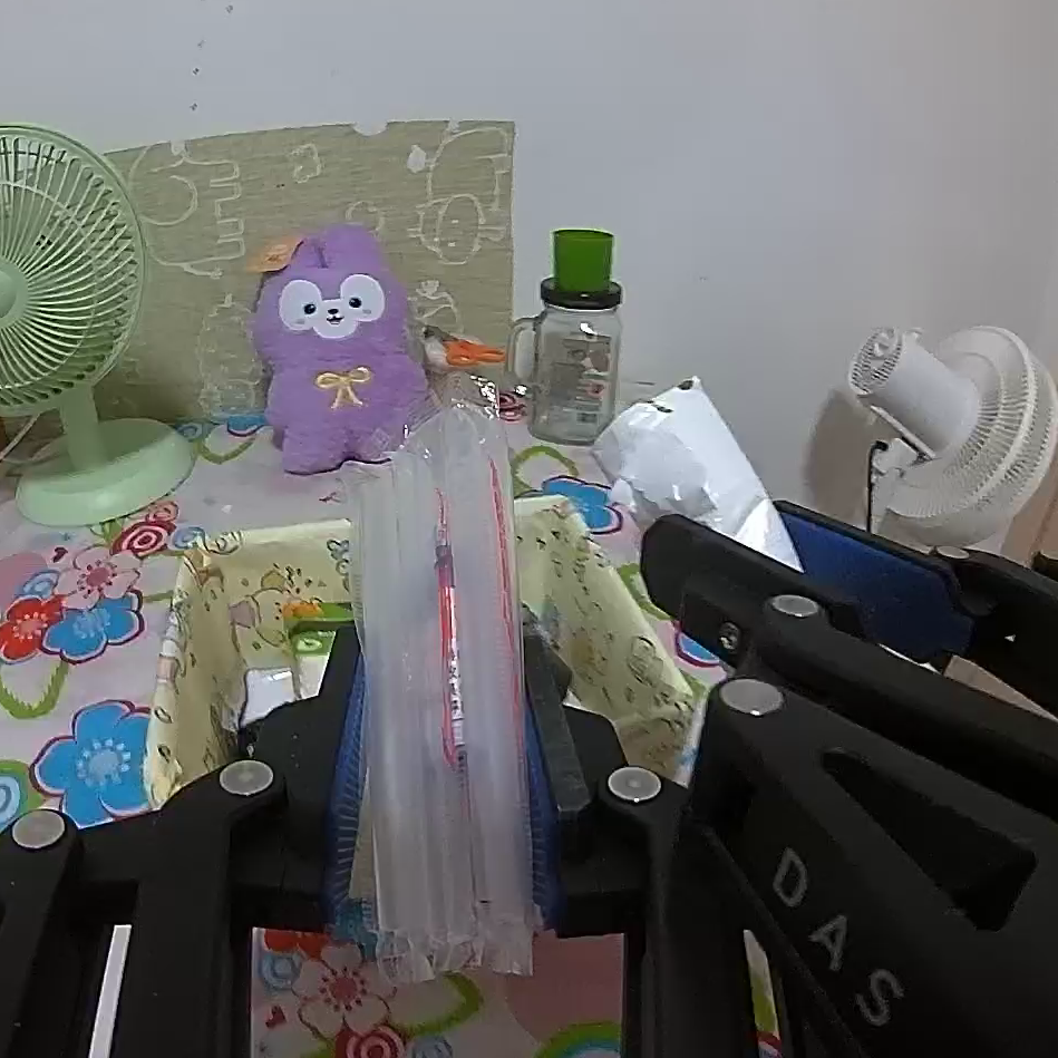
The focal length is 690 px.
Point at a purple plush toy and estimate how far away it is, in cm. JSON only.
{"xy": [341, 352], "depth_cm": 55.3}
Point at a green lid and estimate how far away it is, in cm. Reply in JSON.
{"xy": [583, 261], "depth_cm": 53.4}
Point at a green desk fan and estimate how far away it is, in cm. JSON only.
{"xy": [12, 297], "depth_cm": 37.6}
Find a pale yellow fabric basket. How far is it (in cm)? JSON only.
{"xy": [191, 642], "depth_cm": 27.2}
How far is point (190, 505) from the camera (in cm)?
53.3
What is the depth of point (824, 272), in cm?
72.0
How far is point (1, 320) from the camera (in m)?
0.383
